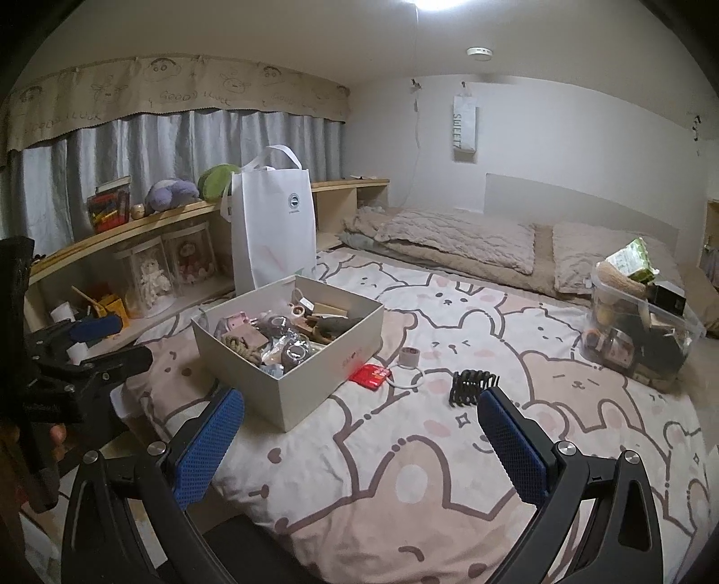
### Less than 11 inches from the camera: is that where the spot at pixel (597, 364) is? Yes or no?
No

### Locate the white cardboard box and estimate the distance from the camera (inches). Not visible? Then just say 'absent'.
(309, 400), 16.9 inches

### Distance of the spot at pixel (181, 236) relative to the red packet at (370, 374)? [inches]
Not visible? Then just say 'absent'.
29.2 inches

